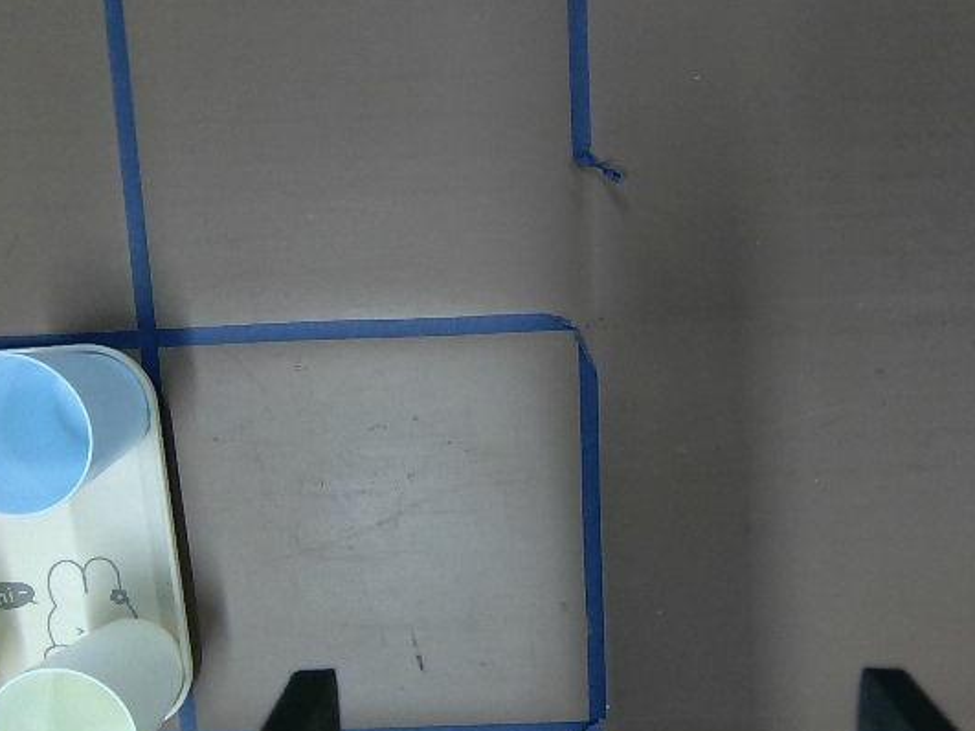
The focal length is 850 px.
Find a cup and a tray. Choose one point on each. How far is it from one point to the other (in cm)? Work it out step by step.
Cup: pixel (41, 421), depth: about 46.1 cm
Tray: pixel (41, 579), depth: about 49.1 cm
Difference across the image: about 9.4 cm
Depth difference = 49.1 - 46.1 = 3.0 cm
Distance = sqrt(difference across the image^2 + depth difference^2) = sqrt(9.4^2 + 3.0^2) = 9.9 cm
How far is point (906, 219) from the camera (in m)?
0.454
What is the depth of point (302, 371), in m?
0.470
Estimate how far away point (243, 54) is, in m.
0.443
